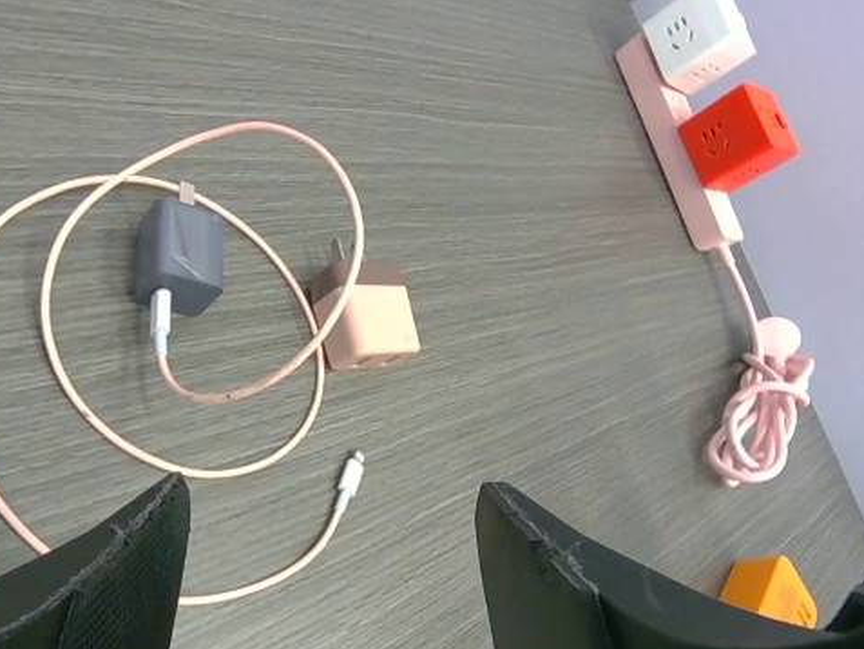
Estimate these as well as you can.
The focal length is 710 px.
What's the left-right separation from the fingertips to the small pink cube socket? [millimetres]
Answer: 14 millimetres right
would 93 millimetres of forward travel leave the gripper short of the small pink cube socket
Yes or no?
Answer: yes
